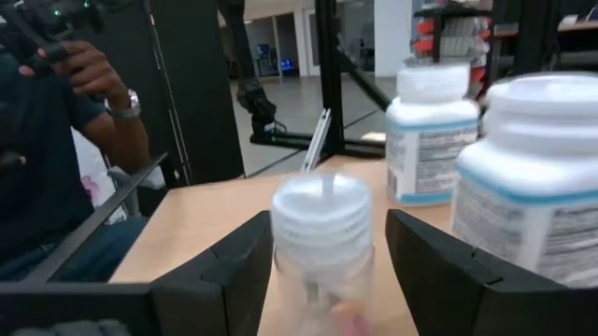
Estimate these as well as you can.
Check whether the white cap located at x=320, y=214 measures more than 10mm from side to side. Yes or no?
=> Yes.
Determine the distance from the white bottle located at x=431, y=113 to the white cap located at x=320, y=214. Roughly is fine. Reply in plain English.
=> As the crow flies, the white bottle located at x=431, y=113 to the white cap located at x=320, y=214 is 111mm.
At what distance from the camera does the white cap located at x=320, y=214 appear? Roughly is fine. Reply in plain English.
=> The camera sees the white cap located at x=320, y=214 at a depth of 90mm.
